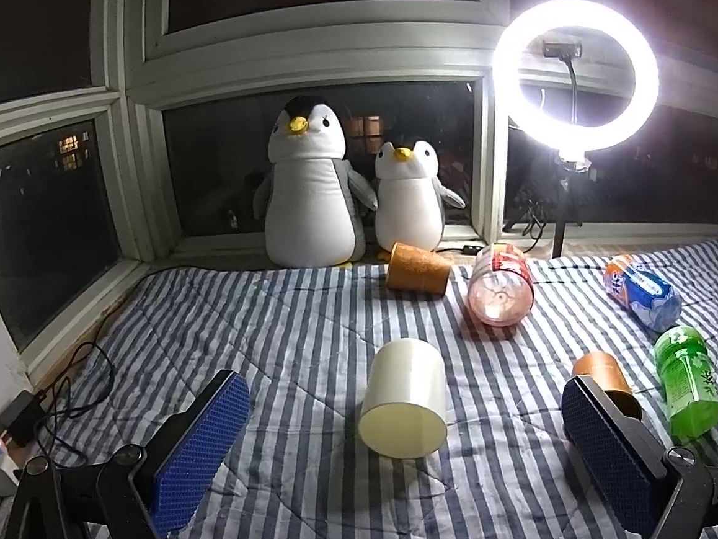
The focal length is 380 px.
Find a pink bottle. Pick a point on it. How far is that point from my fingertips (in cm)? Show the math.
Where the fingertips would meet: pixel (405, 359), depth ≈ 13.1 cm
Pink bottle: pixel (502, 293), depth ≈ 46.5 cm
Ahead = object depth - fingertip depth = 46.5 - 13.1 = 33.4 cm
Right of the fingertips ≈ 12.0 cm
Down from the fingertips ≈ 0.6 cm
Straight-line distance = √(ahead² + right² + down²) = √(33.4² + 12.0² + 0.6²) = 35.5 cm
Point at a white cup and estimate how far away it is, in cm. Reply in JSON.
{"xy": [402, 418], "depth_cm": 28.5}
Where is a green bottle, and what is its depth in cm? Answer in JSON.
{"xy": [684, 368], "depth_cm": 30.4}
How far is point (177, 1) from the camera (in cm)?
51.5
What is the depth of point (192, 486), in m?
0.072
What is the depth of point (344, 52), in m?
0.570
